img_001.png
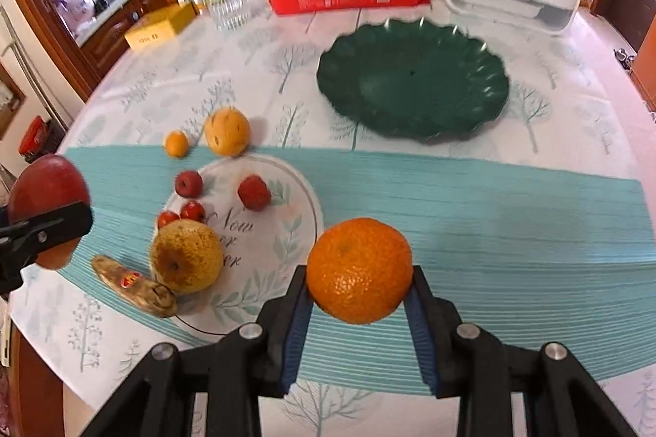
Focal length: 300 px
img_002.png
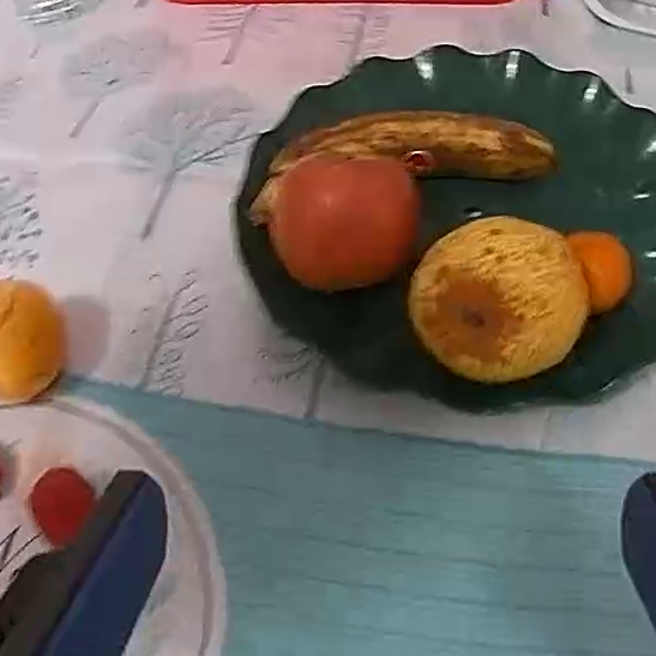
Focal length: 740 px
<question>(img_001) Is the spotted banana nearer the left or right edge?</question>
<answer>left</answer>
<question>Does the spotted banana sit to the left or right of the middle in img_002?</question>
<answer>right</answer>
